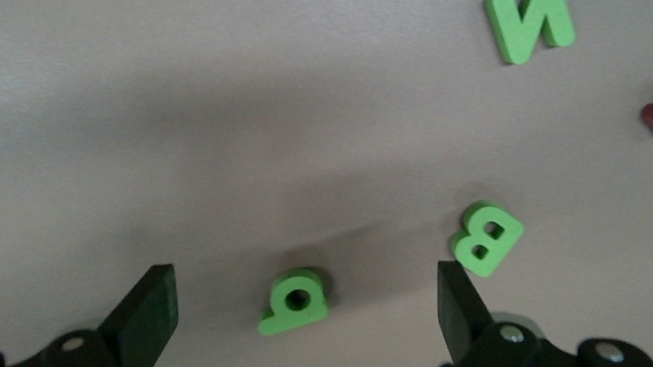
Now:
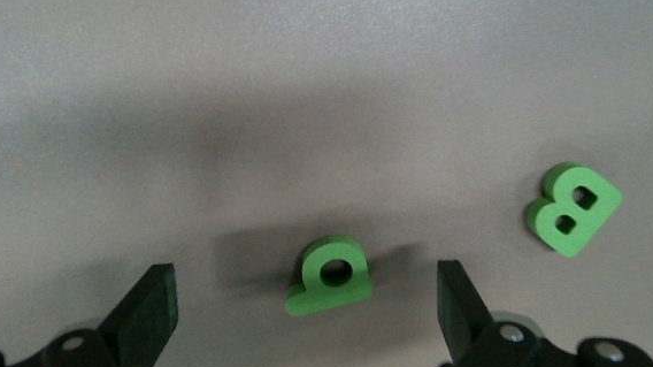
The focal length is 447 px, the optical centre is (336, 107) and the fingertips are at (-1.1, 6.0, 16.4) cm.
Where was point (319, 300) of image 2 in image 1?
[285, 322]
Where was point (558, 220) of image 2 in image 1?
[474, 248]
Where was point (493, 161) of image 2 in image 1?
[423, 200]
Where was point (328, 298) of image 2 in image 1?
[292, 320]
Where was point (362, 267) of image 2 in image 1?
[319, 295]
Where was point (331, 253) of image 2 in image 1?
[294, 284]
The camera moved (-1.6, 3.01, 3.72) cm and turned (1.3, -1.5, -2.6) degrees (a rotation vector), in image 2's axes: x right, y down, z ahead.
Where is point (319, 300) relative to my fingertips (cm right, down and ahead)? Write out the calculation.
Same point in image 1: (285, 322)
Lens distortion: small
Without the rotation = (285, 322) rotated by (-1.3, 1.5, 2.6) degrees = (286, 332)
Shift in x = 286 - 319 = -33 px
Pixels from centre = 286 - 336 = -50 px
Depth = (focal length × move right - pixels from centre × move ahead) / shift = (447 × (-1.6) - (-50) × 3.72) / (-33) = (-715.2 - (-186)) / (-33) = -529.2 / (-33) = 16.0 cm
Right of the camera = (x - centre x) × depth / focal length = (319 - 336) × 16.0 / 447 = -0.6 cm
Down from the camera = (y - centre y) × depth / focal length = (300 - 107) × 16.0 / 447 = 6.9 cm
Offset = (right, down, depth) - fingertips = (-0.6, 6.9, 16.0) - (-1.1, 6.0, 16.4) = (0.5, 0.9, -0.4) cm
Would the fingertips close on that exact spot? yes
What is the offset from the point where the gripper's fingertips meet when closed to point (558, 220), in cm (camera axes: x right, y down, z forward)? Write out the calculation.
Same point in image 1: (474, 248)
Lens distortion: small
Without the rotation = (474, 248) rotated by (-1.3, 1.5, 2.6) degrees = (481, 267)
Shift in x = 481 - 558 = -77 px
Pixels from centre = 481 - 336 = 145 px
Depth = (focal length × move right - pixels from centre × move ahead) / shift = (447 × (-1.6) - 145 × 3.72) / (-77) = (-715.2 - 539.4) / (-77) = -1254.6 / (-77) = 16.3 cm
Right of the camera = (x - centre x) × depth / focal length = (558 - 336) × 16.3 / 447 = 8.1 cm
Down from the camera = (y - centre y) × depth / focal length = (220 - 107) × 16.3 / 447 = 4.1 cm
Offset = (right, down, depth) - fingertips = (8.1, 4.1, 16.3) - (-1.1, 6.0, 16.4) = (9.2, -1.9, -0.1) cm
Would the fingertips close on that exact spot? no
